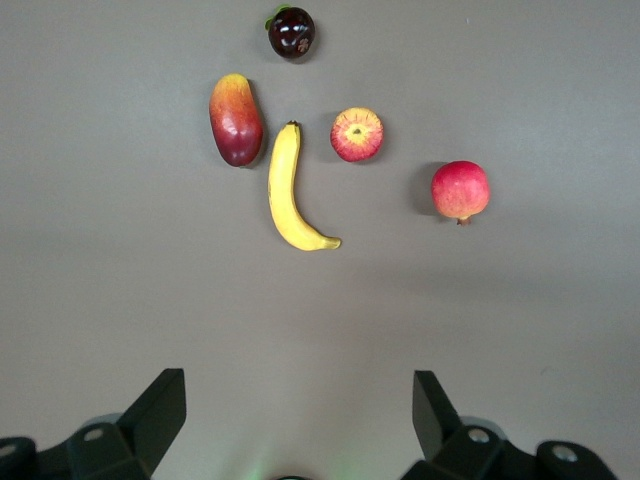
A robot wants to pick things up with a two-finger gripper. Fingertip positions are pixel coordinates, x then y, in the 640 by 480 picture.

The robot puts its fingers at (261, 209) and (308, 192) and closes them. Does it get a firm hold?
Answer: Yes

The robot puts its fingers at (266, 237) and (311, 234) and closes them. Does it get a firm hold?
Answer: No

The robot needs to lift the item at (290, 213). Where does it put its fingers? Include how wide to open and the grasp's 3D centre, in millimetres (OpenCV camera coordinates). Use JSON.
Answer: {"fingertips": [[265, 204], [302, 191]], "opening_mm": 58, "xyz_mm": [-58, -68, 573]}

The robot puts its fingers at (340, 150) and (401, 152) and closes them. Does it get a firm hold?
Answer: No

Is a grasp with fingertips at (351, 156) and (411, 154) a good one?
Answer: No

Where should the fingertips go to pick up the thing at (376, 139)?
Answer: [[328, 117], [383, 154]]

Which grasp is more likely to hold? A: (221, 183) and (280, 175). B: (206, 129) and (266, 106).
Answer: B

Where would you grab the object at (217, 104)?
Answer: [[209, 130], [267, 115]]

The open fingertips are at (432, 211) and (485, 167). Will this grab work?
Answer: Yes

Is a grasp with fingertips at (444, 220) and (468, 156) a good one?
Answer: Yes

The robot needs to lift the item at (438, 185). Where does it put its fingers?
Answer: [[446, 220], [471, 157]]

